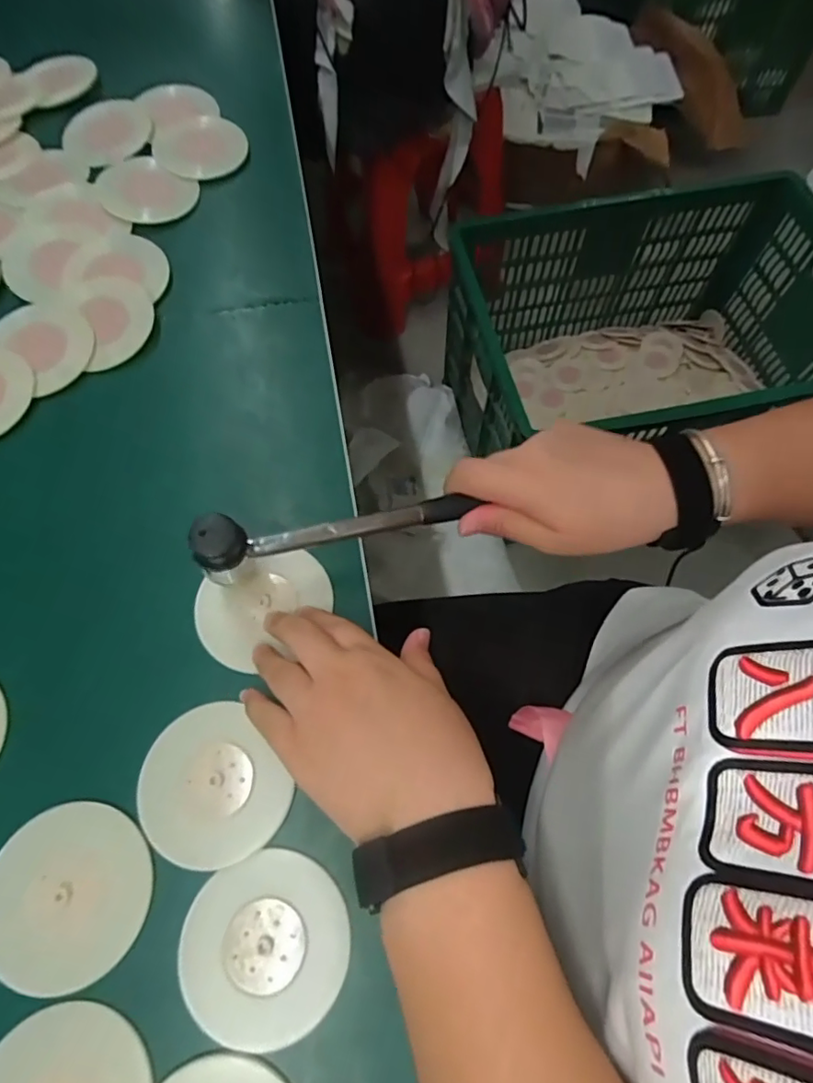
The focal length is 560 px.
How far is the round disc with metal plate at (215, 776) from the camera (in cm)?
31.7
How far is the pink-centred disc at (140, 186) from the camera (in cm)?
51.5
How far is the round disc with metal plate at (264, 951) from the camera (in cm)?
29.0
